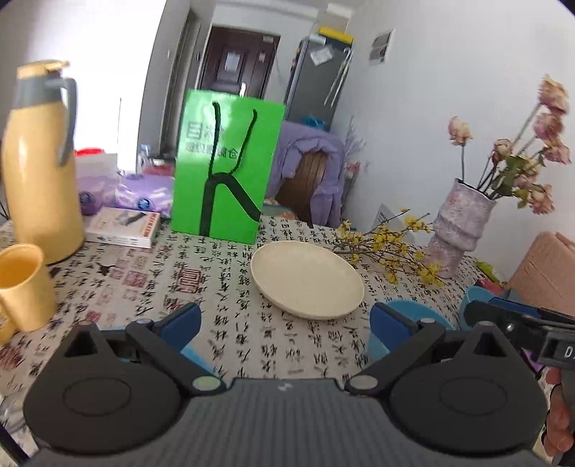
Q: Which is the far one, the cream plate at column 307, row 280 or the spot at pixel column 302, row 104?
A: the spot at pixel column 302, row 104
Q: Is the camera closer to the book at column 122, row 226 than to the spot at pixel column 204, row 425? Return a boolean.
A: false
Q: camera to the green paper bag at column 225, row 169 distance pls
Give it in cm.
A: about 45.1 centimeters
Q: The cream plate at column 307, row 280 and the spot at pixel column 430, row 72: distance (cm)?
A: about 149.3 centimeters
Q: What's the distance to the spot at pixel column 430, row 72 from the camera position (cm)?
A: about 117.3 centimeters
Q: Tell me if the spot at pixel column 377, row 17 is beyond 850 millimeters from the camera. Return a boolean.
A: true
